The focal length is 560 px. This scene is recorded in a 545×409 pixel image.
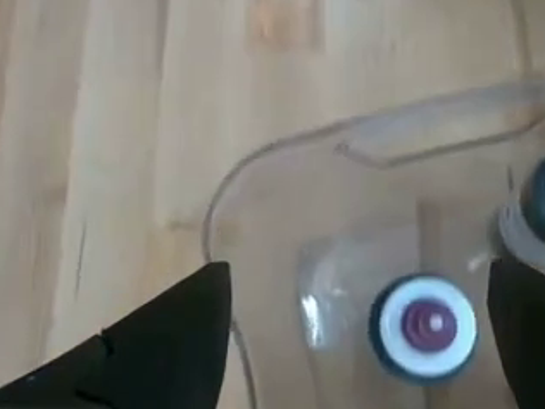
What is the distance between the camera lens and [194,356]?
0.09 metres

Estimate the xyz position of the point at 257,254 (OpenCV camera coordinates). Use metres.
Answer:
(-0.006, 0.024, 0.273)

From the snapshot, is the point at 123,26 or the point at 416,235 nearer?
the point at 416,235

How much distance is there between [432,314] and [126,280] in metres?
0.17

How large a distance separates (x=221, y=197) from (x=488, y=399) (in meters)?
0.15

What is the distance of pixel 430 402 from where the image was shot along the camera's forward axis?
24.3 centimetres

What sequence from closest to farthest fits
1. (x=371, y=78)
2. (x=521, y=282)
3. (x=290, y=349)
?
1. (x=521, y=282)
2. (x=290, y=349)
3. (x=371, y=78)

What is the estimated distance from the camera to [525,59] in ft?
0.89

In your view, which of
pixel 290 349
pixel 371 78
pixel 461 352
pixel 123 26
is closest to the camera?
pixel 461 352

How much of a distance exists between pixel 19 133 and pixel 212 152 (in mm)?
108

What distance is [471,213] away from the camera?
10.16 inches

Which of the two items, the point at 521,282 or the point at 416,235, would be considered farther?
the point at 416,235

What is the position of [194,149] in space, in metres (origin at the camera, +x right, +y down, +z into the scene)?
(-0.039, -0.028, 0.292)

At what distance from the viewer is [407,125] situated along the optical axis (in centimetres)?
27.4

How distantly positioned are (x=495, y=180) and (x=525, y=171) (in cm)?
1.5

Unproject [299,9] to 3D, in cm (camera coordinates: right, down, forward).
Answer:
(1.5, -10.5, 29.9)

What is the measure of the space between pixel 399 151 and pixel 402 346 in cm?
13.5

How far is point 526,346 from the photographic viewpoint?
0.09 m

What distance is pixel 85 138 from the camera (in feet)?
1.00

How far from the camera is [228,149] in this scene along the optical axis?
0.946ft

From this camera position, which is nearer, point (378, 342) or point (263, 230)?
point (378, 342)

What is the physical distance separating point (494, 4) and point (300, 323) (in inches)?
7.44

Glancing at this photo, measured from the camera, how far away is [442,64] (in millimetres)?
277
